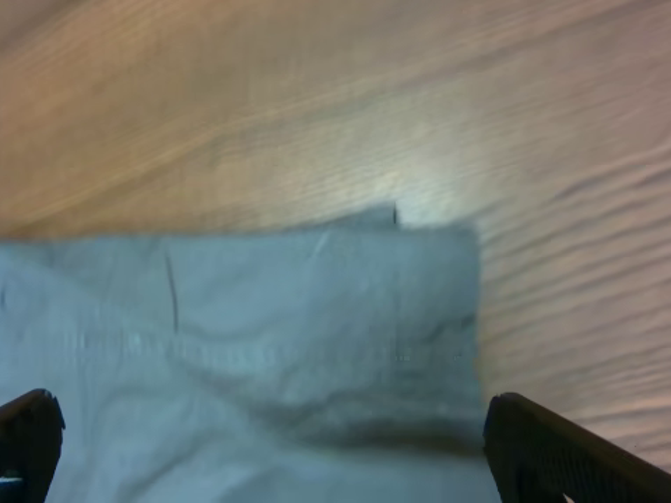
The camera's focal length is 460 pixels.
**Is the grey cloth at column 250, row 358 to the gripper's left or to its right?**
With respect to the fingers, the grey cloth is located on the left.

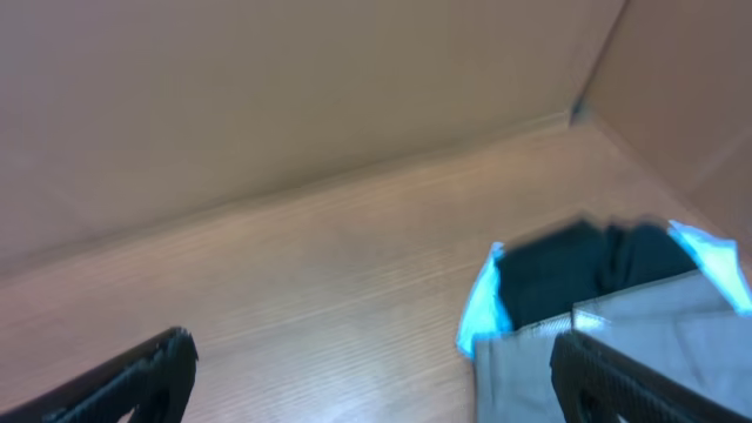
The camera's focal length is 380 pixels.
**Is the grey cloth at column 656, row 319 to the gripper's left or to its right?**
With respect to the fingers, the grey cloth at column 656, row 319 is located on the right.

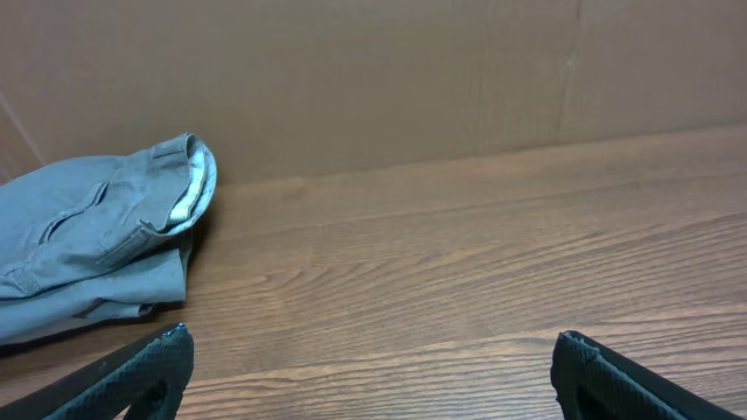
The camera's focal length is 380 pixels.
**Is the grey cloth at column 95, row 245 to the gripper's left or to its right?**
With respect to the fingers, the grey cloth is located on the left.

